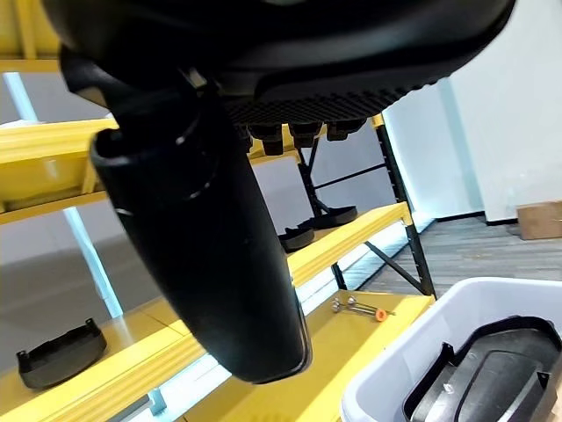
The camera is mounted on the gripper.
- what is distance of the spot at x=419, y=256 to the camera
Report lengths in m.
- 0.958m.
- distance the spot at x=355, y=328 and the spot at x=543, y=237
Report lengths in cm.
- 120.9cm.
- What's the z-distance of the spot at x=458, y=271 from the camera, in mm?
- 1387mm.
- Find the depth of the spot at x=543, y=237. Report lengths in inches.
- 52.6in.
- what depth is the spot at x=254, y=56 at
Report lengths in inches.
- 1.9in.
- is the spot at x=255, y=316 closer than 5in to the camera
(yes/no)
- Yes.
